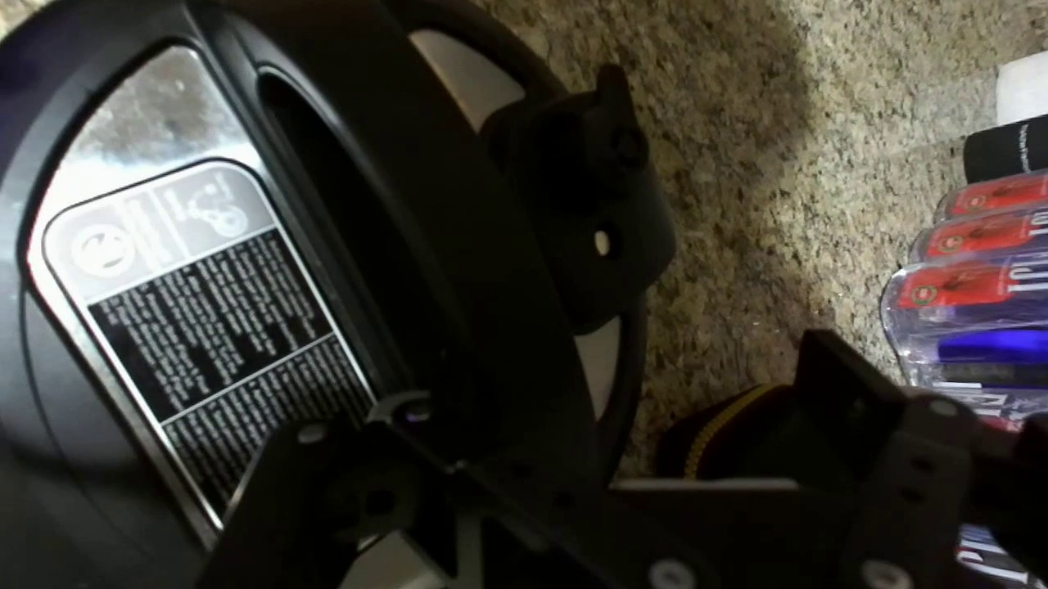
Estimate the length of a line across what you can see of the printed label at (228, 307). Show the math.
Real span ≈ 4.2 cm
Edges: (120, 375), (300, 263)
Span in the image = √((300 - 120)² + (375 - 263)²) = 212 px
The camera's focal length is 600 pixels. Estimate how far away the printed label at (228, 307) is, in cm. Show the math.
Distance from the camera = focal length × real span / span in the image = 600 × 4.2 / 212 = 11.9 cm
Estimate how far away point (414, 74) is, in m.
0.118
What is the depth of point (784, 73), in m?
0.384
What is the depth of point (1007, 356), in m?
0.388
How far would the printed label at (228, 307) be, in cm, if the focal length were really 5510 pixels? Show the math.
Distance from the camera = focal length × real span / span in the image = 5510 × 4.2 / 212 = 109.2 cm
